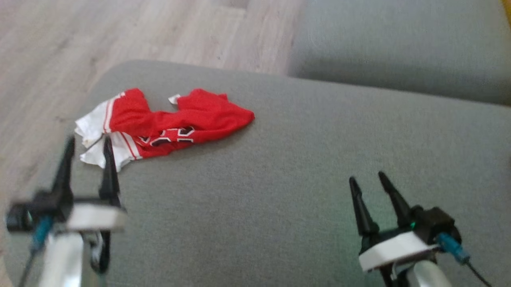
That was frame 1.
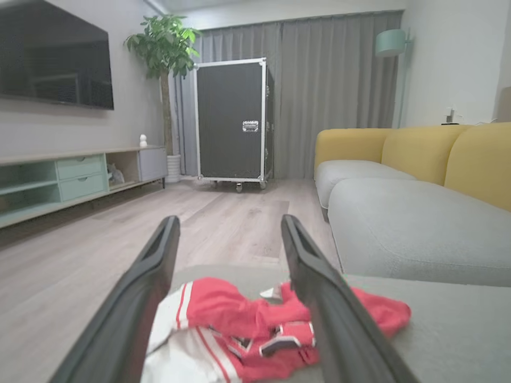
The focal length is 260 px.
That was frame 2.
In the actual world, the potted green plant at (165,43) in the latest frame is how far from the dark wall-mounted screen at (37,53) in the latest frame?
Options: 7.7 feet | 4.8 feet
4.8 feet
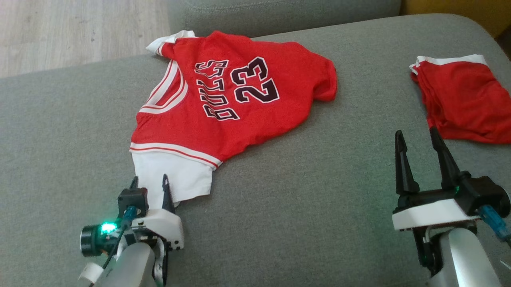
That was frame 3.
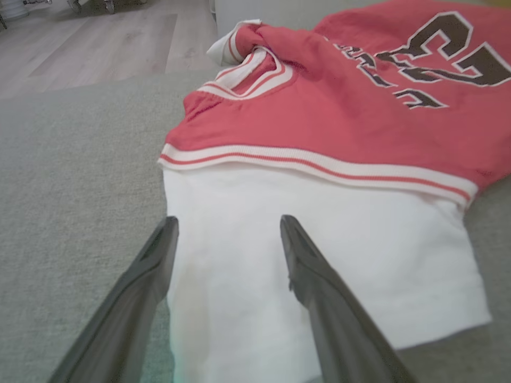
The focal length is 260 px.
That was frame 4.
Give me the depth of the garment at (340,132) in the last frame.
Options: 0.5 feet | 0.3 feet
0.5 feet
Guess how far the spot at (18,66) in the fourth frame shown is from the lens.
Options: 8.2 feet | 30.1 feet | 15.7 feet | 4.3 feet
4.3 feet
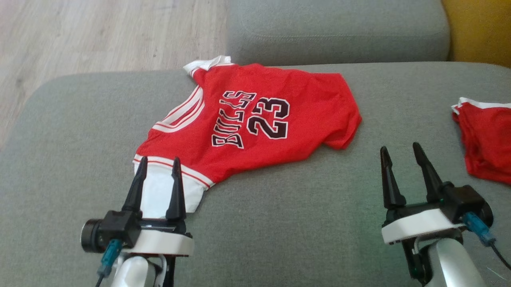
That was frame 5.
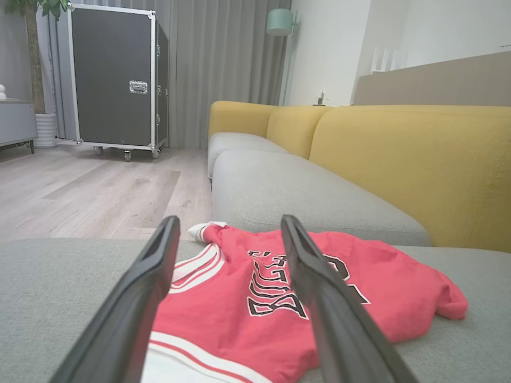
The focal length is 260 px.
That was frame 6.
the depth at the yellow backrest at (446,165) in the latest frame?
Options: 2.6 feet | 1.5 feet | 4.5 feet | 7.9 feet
2.6 feet
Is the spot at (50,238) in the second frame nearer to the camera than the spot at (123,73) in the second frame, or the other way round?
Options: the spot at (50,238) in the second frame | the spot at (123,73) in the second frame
the spot at (50,238) in the second frame
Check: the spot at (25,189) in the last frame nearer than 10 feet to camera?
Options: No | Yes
Yes
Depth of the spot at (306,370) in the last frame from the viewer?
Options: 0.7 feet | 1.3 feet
0.7 feet
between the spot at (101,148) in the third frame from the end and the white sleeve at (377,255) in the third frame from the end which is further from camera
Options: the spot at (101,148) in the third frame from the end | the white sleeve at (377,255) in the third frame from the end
the spot at (101,148) in the third frame from the end
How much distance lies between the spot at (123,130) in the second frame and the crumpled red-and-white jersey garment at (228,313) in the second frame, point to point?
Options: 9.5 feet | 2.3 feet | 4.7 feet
9.5 feet
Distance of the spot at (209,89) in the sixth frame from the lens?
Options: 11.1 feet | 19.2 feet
11.1 feet
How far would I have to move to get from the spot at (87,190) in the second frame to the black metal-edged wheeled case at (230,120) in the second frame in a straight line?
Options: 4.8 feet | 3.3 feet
4.8 feet
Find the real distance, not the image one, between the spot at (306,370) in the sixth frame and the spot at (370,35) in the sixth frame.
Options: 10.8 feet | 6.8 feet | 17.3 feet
6.8 feet
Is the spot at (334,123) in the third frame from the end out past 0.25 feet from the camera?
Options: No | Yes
Yes
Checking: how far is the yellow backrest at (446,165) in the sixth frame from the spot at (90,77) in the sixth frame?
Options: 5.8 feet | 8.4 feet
8.4 feet
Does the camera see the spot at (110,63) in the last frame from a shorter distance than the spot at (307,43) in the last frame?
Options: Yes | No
Yes
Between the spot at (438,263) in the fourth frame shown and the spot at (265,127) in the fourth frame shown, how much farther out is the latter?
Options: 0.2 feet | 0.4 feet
0.2 feet
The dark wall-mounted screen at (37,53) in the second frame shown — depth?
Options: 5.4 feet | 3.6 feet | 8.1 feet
5.4 feet
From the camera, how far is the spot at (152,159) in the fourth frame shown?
0.5 feet.
